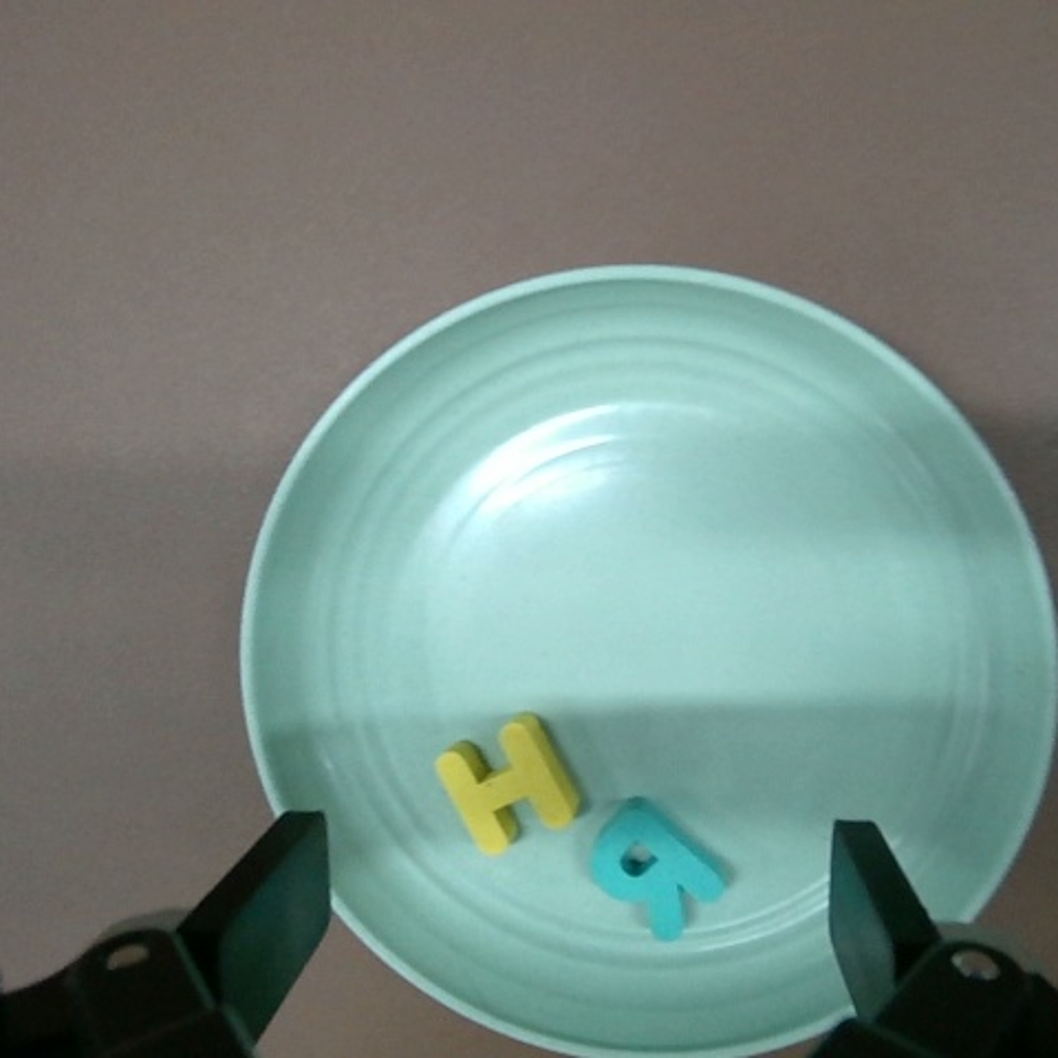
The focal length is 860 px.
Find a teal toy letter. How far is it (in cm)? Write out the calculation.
Location: (651, 860)
Edge pixels: (626, 900), (684, 836)
Apparent size = √((684 − 626)² + (900 − 836)²) = 86 px
Actual size ≈ 2.4 cm
Depth = focal length × actual size / apparent size = 860 × 2.4 / 86 = 24.0 cm
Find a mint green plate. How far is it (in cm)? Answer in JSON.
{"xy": [655, 508], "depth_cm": 22.5}
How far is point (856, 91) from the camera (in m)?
0.211
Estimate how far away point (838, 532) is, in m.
0.218
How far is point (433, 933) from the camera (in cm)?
23.3
